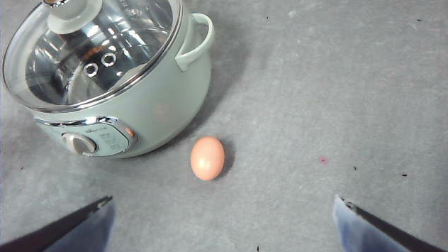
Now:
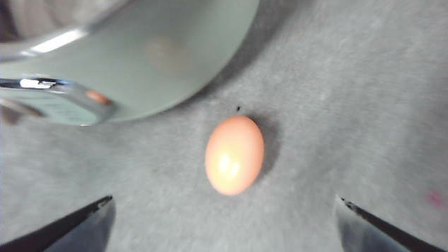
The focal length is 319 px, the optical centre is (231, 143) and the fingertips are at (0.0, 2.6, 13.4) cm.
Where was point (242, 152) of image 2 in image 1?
[211, 155]
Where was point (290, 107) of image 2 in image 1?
[237, 131]
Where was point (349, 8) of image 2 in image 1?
[260, 78]
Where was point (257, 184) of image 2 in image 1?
[224, 176]
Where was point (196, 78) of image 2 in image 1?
[179, 120]
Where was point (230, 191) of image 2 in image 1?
[206, 178]
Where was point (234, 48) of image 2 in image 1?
[200, 101]
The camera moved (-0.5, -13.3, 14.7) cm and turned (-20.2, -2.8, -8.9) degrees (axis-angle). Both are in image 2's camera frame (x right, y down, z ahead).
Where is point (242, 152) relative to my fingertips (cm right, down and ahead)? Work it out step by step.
In image 1: (211, 155)
Lens distortion: small
Corrected for the turn = (211, 155) rotated by (20.2, 2.8, 8.9) degrees = (233, 37)
Parallax in y = 37 - 152 = -115 px
Pixels from centre = 37 - 143 = -106 px
Depth = (focal length · move down - pixels from centre · move ahead) / parallax = (319 · (-13.3) - (-106) · 14.7) / (-115) = (-4242.7 - (-1558.2)) / (-115) = -2684.5 / (-115) = 23.3 cm
Right of the camera = (x - centre x) · depth / focal length = (242 - 231) · 23.3 / 319 = 0.8 cm
Down from the camera = (y - centre y) · depth / focal length = (152 - 143) · 23.3 / 319 = 0.7 cm
From the fingertips = (right, down, depth) - fingertips = (0.8, 0.7, 23.3) - (0.0, 2.6, 13.4) = (0.8, -1.9, 9.9) cm
Is that point where the fingertips would close? no
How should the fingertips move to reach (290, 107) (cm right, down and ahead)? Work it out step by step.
In image 1: (237, 131)
Lens distortion: small
Corrected for the turn = (237, 131) rotated by (20.2, 2.8, 8.9) degrees = (265, 15)
Parallax in y = 15 - 107 = -92 px
Pixels from centre = 15 - 143 = -128 px
Depth = (focal length · move down - pixels from centre · move ahead) / parallax = (319 · (-13.3) - (-128) · 14.7) / (-92) = (-4242.7 - (-1881.6)) / (-92) = -2361.1 / (-92) = 25.7 cm
Right of the camera = (x - centre x) · depth / focal length = (290 - 231) · 25.7 / 319 = 4.8 cm
Down from the camera = (y - centre y) · depth / focal length = (107 - 143) · 25.7 / 319 = -2.9 cm
From the fingertips = (right, down, depth) - fingertips = (4.8, -2.9, 25.7) - (0.0, 2.6, 13.4) = (4.8, -5.5, 12.3) cm
Is that point where the fingertips would close? no
